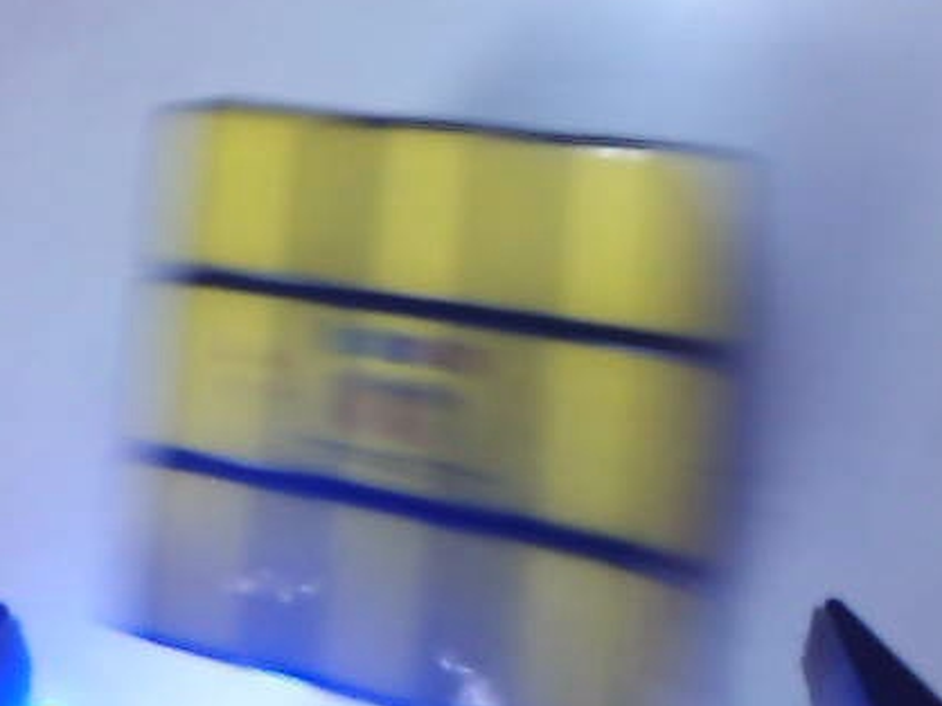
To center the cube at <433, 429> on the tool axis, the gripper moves 0.1 centimetres to the right and 1.0 centimetres up.
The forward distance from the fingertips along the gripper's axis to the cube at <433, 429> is 1.4 centimetres.
